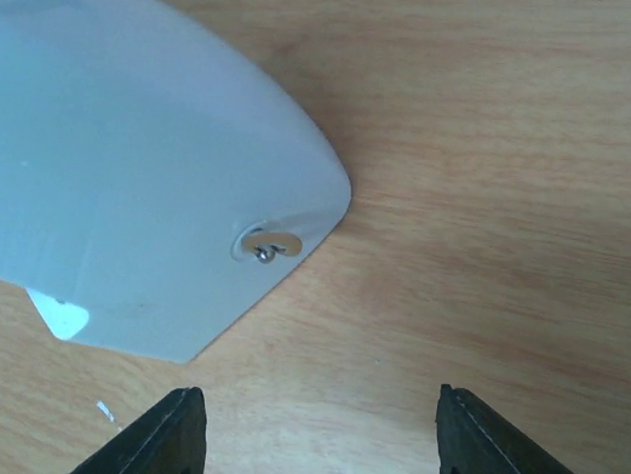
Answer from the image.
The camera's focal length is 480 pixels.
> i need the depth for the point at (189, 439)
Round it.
8 cm, roughly.
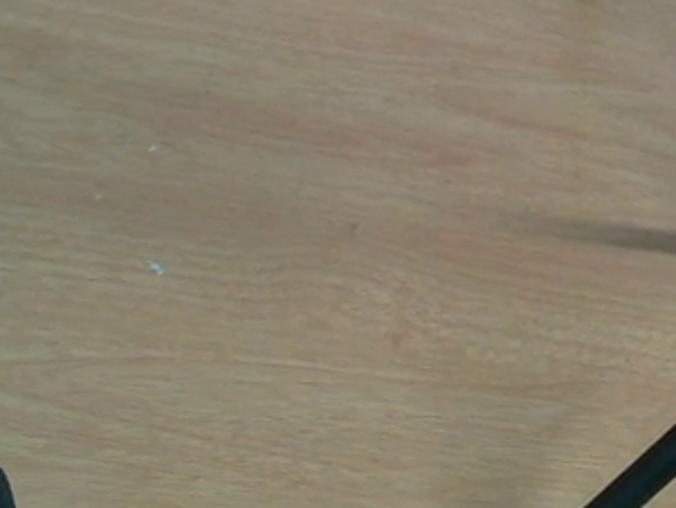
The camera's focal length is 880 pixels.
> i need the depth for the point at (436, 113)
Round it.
45 cm, roughly.
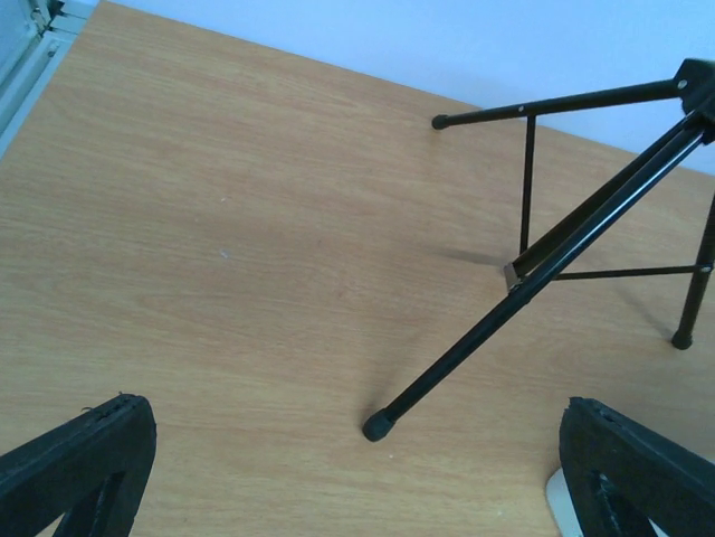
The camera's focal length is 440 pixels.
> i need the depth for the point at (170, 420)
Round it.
31 cm, roughly.
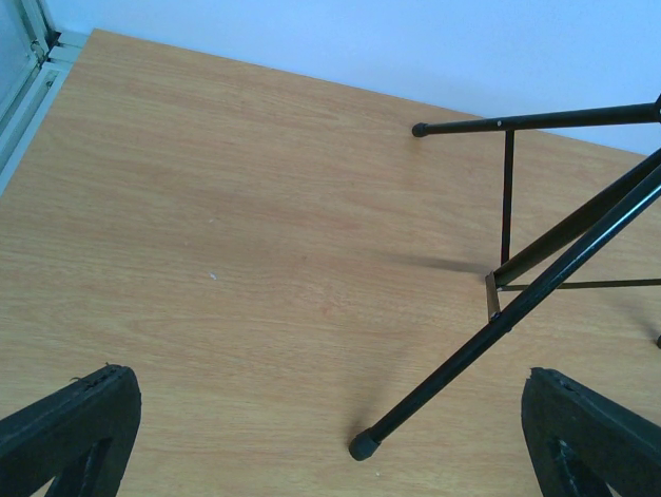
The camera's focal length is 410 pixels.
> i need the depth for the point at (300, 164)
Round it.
47 cm, roughly.
